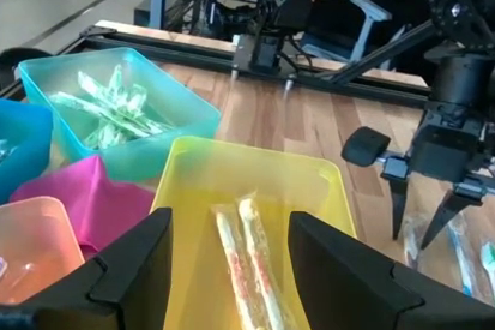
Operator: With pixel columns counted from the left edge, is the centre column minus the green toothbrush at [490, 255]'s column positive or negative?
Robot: Negative.
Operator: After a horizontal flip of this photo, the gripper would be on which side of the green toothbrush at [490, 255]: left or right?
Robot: Right.
